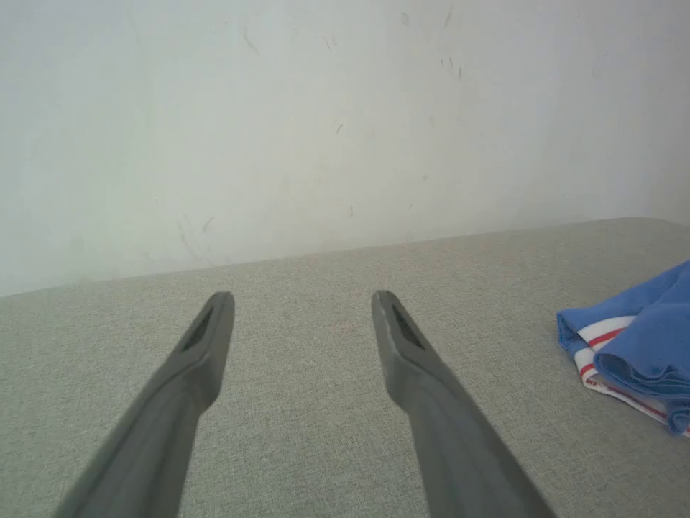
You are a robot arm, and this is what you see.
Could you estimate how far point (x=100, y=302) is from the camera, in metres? 0.342
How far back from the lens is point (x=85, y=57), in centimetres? 36.6
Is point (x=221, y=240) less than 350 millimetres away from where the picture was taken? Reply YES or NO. NO.
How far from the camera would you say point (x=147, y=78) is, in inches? 15.6
